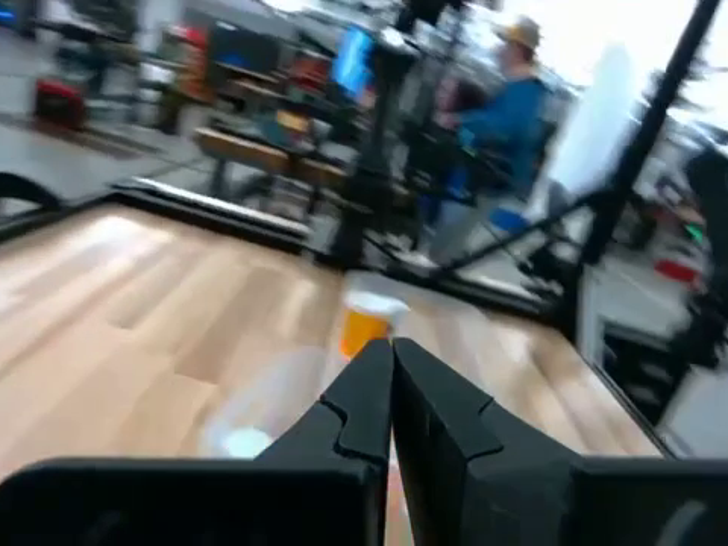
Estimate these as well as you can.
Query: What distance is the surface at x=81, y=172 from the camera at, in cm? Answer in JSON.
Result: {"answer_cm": 367}
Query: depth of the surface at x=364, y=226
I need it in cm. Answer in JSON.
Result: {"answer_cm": 76}
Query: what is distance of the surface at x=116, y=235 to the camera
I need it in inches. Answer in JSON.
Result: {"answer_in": 25}
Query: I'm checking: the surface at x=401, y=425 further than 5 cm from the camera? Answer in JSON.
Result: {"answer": true}
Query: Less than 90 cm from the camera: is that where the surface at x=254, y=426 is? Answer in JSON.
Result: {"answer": true}
